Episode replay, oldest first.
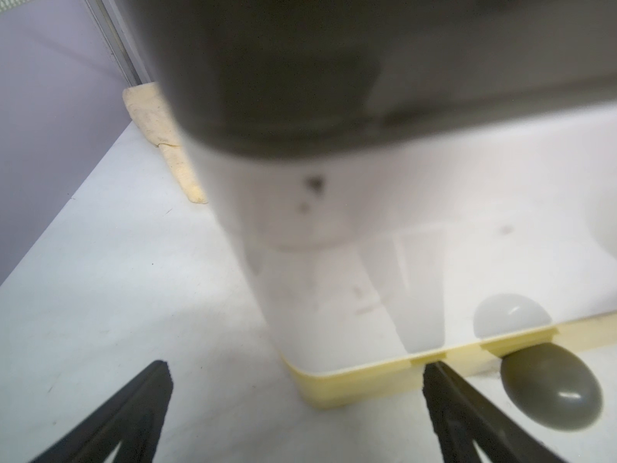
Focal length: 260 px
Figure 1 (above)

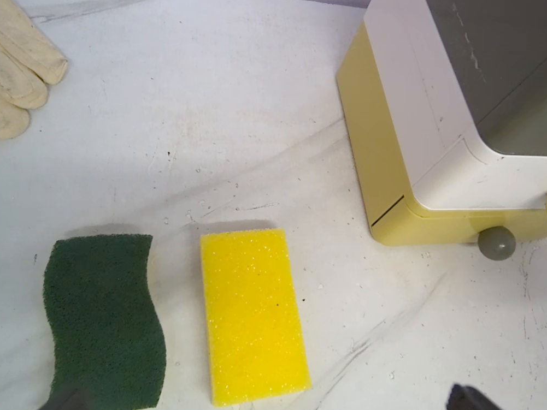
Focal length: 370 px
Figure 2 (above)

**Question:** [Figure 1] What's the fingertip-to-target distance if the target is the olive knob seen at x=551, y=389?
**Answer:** 0.088 m.

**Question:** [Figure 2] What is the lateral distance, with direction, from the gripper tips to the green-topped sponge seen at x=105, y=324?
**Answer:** 0.111 m left.

